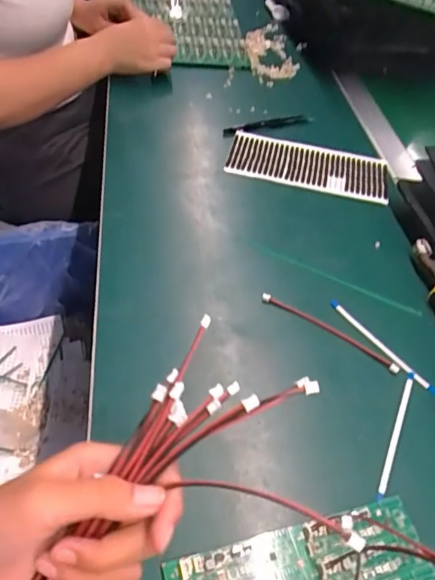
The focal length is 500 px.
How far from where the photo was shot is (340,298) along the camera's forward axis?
473mm

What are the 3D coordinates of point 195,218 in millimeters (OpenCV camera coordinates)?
(-23, -75, 525)

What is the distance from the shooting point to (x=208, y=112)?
26.49 inches

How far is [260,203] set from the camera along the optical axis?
54.8 cm

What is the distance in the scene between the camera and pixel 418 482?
36.4cm

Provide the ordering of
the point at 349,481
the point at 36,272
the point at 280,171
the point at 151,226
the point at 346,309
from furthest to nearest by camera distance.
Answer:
1. the point at 36,272
2. the point at 280,171
3. the point at 151,226
4. the point at 346,309
5. the point at 349,481

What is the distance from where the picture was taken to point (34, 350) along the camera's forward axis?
751mm

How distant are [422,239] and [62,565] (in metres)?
0.43

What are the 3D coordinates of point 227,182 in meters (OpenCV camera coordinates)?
(0.012, -0.124, 0.578)

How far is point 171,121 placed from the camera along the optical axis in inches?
25.37

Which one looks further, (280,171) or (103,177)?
(280,171)

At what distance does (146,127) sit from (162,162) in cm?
7.7

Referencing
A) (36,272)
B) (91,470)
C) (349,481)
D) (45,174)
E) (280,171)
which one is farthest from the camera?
(45,174)

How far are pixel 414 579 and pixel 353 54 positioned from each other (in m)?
0.72

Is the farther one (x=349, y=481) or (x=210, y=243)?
(x=210, y=243)

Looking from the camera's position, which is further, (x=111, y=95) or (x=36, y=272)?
(x=36, y=272)

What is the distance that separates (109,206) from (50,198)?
0.33 meters

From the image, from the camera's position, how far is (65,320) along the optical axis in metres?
0.79

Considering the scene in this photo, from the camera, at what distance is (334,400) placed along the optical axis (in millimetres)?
401

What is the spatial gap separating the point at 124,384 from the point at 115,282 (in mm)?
107

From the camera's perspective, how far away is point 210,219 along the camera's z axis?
20.74 inches

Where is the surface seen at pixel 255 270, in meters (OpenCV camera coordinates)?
(0.037, -0.019, 0.486)

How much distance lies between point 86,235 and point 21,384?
23.0 centimetres
